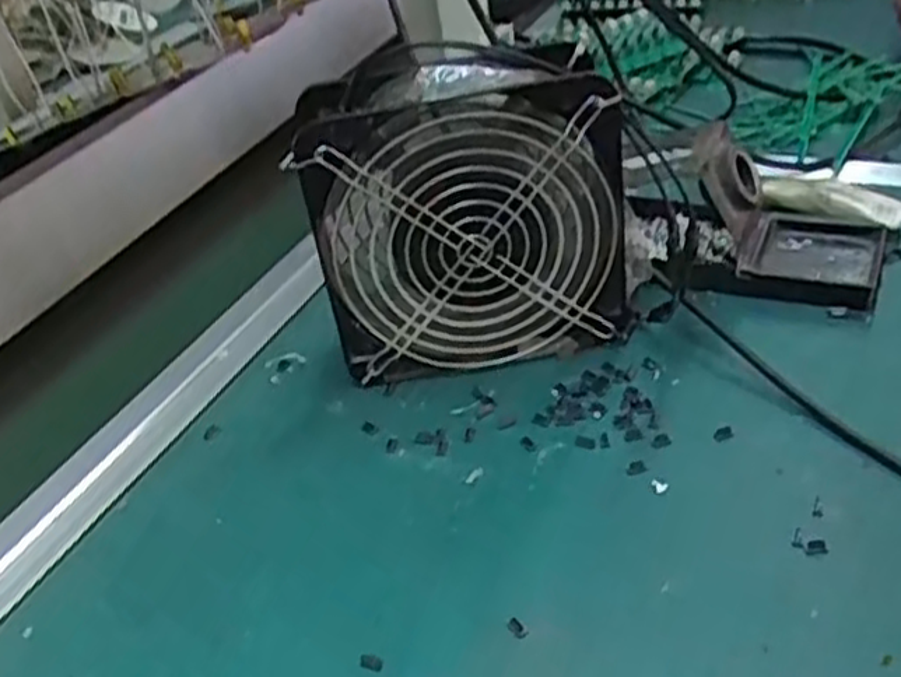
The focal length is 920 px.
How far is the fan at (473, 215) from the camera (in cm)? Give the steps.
Opposite edges: (279, 165), (621, 165)
True size ≈ 17.3 cm
Apparent size = 621 - 279 = 342 px
Distance = focal length · true size / apparent size = 920 · 17.3 / 342 = 46.5 cm
